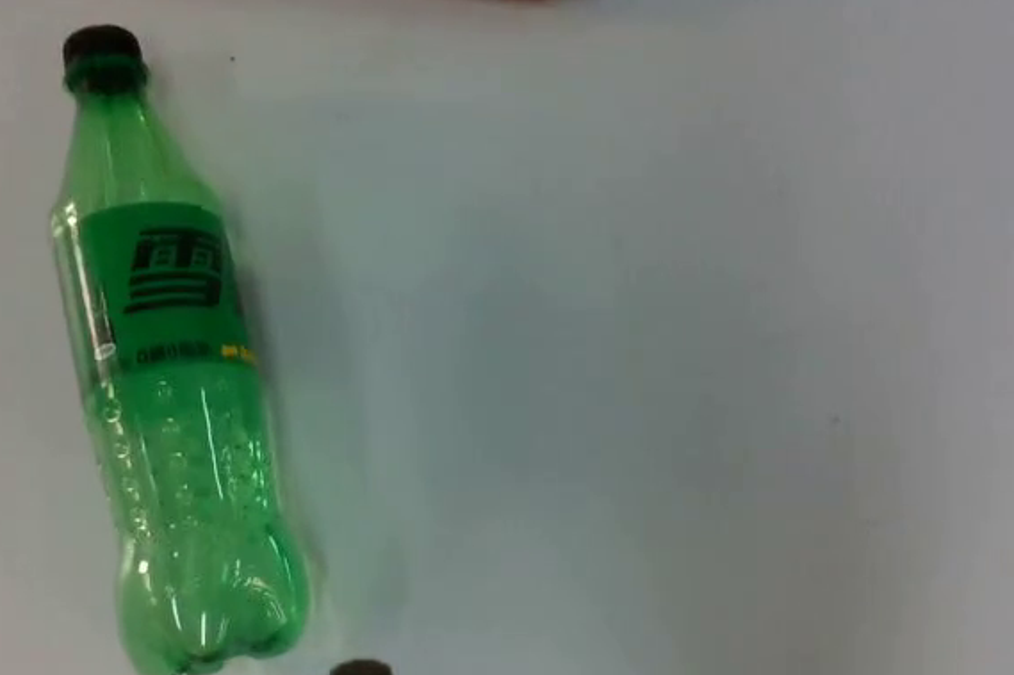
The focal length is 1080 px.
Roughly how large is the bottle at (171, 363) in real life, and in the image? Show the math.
Physical size ≈ 23.8 cm
Edge pixels: (113, 27), (223, 662)
Size in the image = √((223 - 113)² + (662 - 27)²) = 644 px
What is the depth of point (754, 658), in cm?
37.4
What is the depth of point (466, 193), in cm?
42.1
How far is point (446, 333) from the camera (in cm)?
41.0
